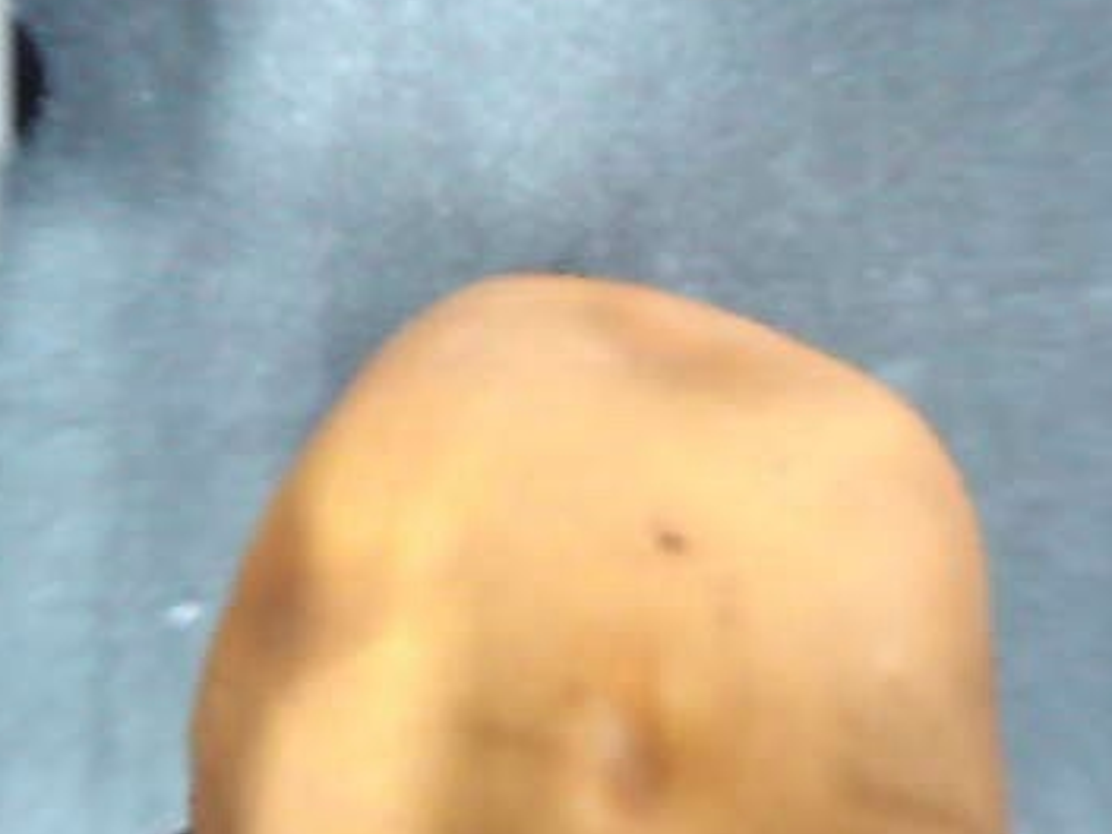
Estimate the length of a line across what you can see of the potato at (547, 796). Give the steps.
True size ≈ 5.4 cm
Endpoints: (193, 791), (1002, 803)
Size in pixels = √((1002 - 193)² + (803 - 791)²) = 809 px
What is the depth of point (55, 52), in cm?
16.1
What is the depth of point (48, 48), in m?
0.161
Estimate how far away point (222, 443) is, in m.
0.159
